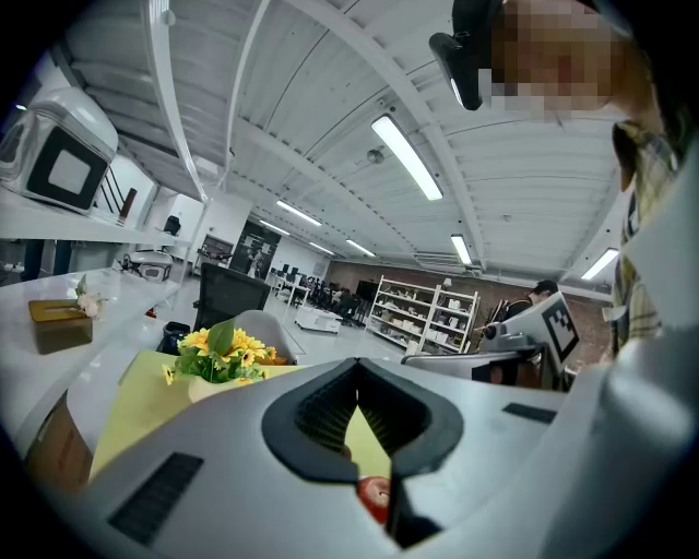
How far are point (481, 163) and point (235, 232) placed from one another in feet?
19.03

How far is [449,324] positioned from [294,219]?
17.480 ft

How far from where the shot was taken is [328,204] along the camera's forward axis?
3.78m

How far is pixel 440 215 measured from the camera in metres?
2.75

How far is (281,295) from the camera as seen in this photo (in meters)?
5.22

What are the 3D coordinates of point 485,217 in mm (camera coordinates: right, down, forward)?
(2258, -1005, 2235)

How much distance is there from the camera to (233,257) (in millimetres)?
4415

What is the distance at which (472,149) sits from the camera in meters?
1.28

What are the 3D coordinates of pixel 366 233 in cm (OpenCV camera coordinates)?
(44.6, -128.7, 466.5)

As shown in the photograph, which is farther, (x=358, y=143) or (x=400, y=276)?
(x=400, y=276)

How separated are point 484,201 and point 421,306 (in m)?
3.23

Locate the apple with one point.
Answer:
(376, 497)

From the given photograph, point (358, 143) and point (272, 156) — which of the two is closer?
point (358, 143)

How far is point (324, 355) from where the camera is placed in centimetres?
250.8

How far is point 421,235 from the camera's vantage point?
12.363 feet

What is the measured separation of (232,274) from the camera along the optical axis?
0.91m

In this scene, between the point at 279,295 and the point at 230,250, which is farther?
the point at 279,295

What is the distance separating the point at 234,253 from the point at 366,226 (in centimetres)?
403.0
